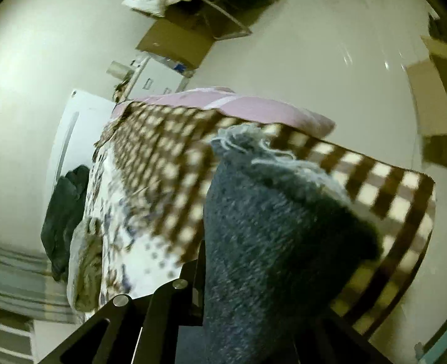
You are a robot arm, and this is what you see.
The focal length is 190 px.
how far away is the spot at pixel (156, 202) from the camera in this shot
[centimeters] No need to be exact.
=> 28
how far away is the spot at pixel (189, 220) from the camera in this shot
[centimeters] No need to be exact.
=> 23
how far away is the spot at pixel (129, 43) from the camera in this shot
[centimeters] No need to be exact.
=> 127
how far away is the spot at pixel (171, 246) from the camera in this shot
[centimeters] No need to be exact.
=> 24
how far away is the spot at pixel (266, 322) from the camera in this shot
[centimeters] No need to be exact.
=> 5
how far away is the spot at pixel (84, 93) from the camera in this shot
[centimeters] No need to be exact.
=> 120
